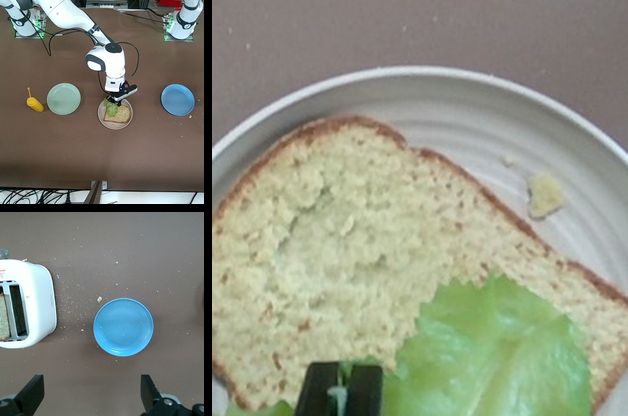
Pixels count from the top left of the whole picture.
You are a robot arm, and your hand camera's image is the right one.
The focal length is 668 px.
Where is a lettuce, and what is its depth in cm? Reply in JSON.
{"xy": [500, 370], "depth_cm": 18.0}
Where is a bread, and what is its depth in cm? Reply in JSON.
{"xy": [338, 267], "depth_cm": 22.5}
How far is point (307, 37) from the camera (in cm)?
27.3
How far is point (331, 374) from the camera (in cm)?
15.6
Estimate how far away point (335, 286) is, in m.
0.223
